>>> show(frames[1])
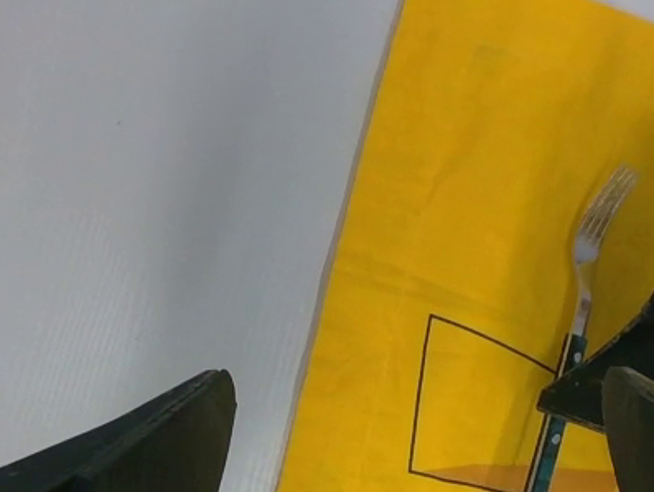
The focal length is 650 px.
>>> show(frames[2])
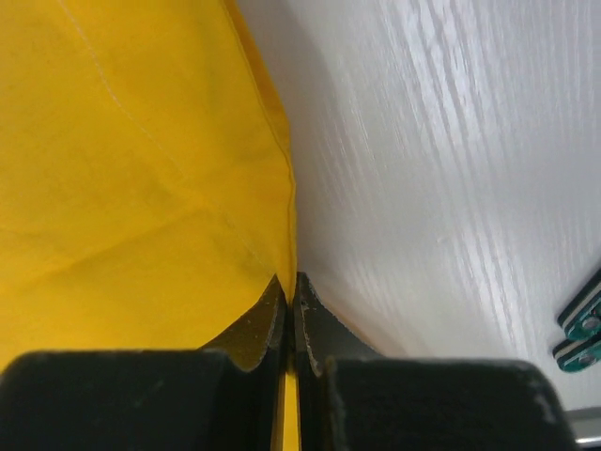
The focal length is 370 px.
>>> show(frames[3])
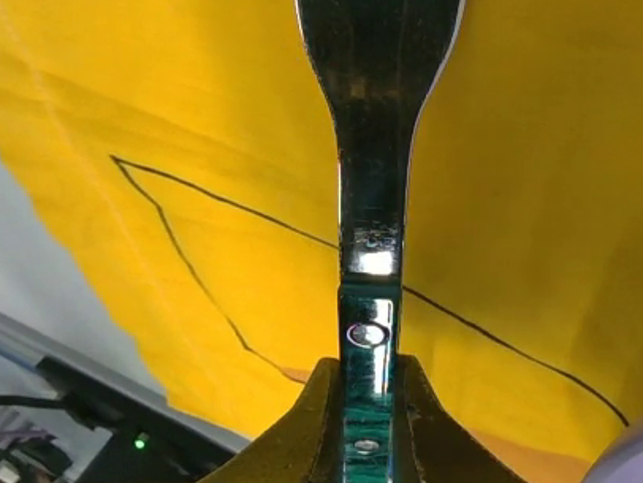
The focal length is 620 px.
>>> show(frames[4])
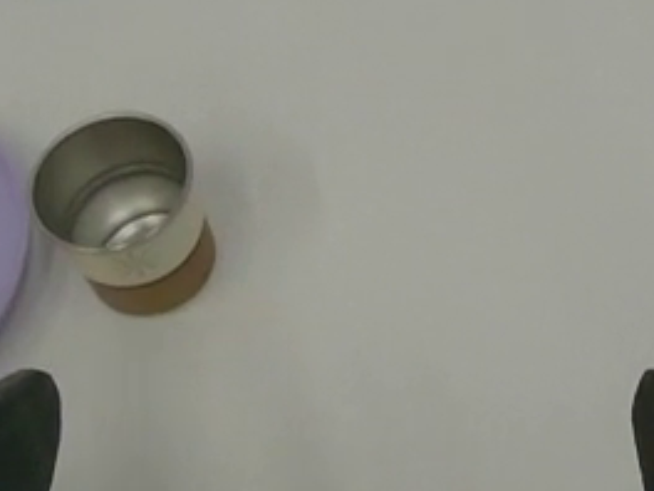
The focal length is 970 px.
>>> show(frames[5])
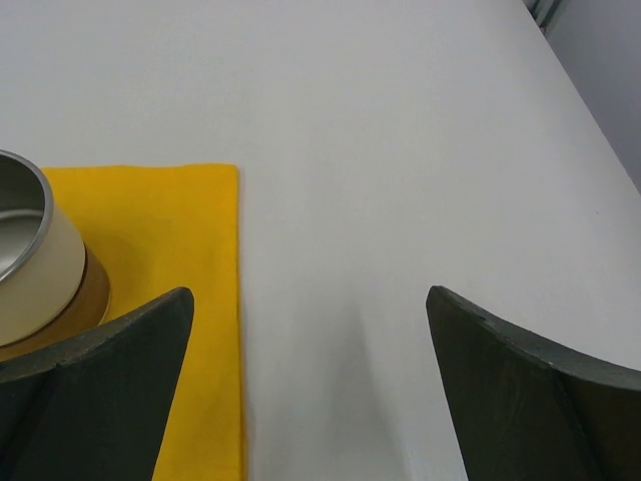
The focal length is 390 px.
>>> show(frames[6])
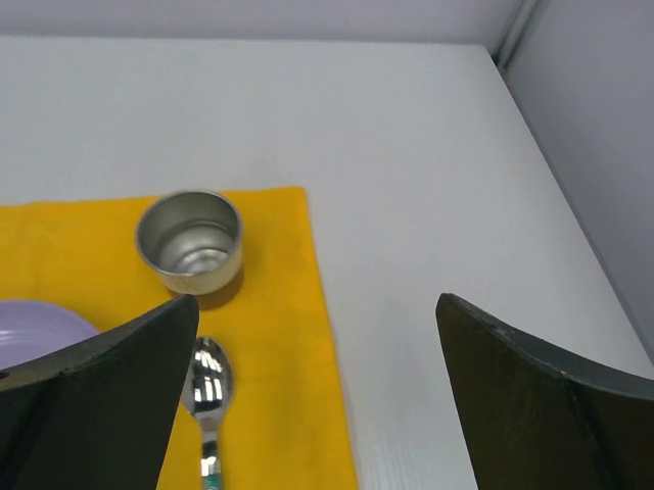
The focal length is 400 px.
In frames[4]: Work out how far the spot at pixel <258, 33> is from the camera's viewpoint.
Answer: Around 23.4 inches
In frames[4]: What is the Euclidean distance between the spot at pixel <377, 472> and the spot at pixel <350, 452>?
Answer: Around 0.6 inches
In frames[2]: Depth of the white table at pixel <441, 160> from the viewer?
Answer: Around 4.7 inches
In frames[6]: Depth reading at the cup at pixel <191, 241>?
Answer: Around 14.0 inches
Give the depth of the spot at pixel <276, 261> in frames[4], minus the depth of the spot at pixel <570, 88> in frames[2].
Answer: 16.1 inches
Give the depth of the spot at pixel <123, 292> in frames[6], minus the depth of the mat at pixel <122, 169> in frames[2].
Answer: 9.1 inches
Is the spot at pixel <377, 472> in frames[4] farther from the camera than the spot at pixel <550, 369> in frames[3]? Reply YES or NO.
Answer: YES
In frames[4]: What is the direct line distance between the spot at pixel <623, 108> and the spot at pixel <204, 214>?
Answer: Around 9.5 inches
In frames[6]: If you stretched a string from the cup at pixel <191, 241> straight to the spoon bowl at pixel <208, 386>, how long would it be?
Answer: Around 5.1 inches
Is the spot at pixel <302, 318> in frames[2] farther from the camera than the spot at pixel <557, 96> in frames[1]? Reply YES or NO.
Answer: NO
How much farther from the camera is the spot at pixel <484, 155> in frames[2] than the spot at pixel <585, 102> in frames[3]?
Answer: 1.4 inches
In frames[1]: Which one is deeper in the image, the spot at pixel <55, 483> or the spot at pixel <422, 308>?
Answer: The spot at pixel <422, 308>
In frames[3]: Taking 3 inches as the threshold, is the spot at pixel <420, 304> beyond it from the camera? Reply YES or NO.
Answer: YES
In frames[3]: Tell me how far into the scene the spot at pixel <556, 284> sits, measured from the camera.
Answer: Around 4.5 inches
